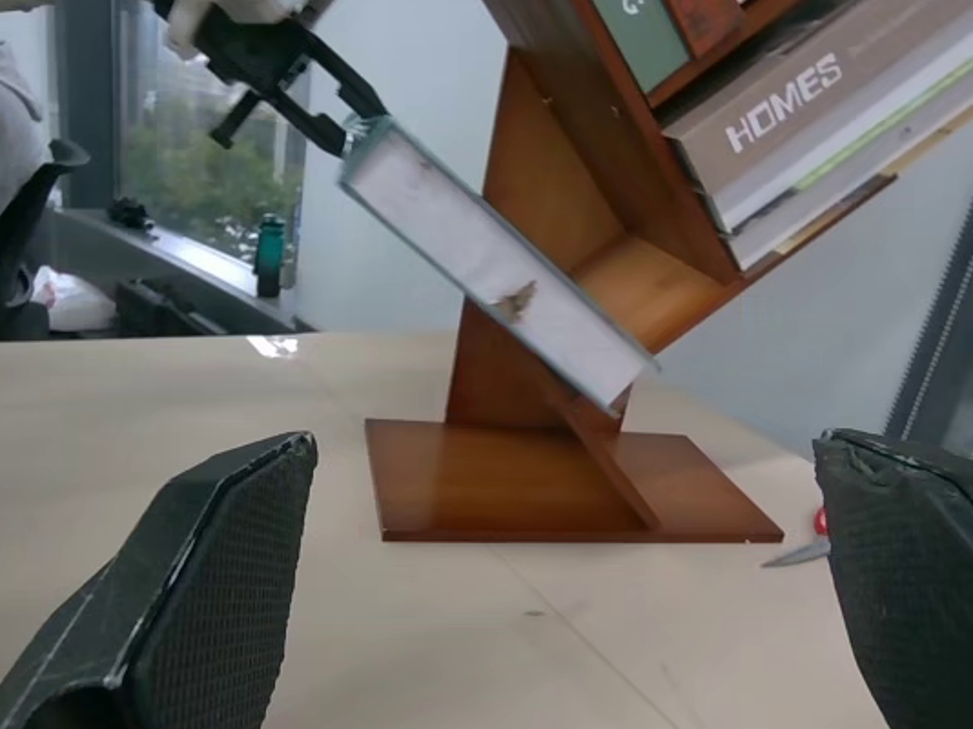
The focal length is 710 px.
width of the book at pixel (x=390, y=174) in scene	4.0 cm
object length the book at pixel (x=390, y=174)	18.8 cm
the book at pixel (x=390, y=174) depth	32.5 cm
